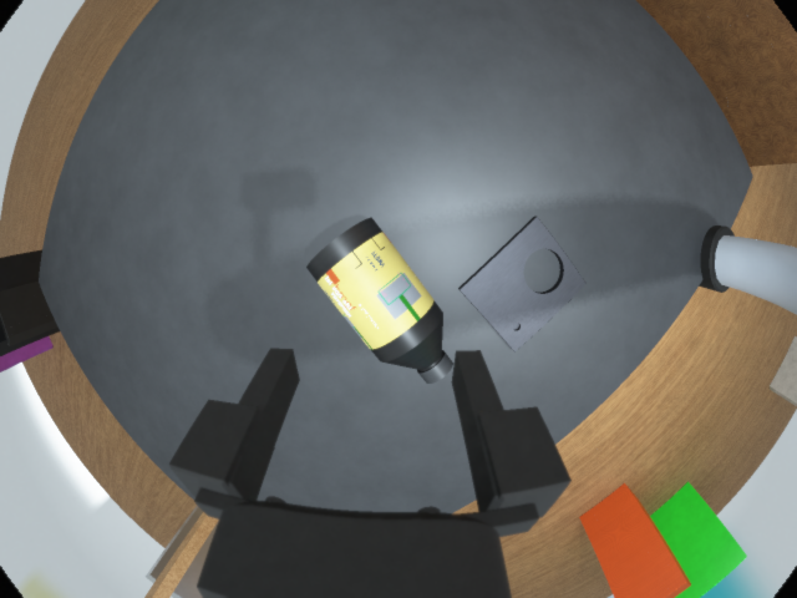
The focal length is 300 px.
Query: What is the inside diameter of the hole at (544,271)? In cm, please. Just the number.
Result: 4
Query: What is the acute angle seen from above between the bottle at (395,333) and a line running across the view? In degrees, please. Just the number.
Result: 53
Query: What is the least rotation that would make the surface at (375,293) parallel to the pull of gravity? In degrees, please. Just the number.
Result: 79
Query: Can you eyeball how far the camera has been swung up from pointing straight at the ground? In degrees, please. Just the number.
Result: 13
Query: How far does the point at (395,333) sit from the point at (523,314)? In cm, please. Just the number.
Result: 13
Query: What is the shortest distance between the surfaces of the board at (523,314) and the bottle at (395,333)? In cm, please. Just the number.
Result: 3
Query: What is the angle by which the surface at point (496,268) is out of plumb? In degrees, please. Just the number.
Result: 89
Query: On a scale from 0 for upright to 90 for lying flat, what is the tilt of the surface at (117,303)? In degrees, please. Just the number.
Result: 90
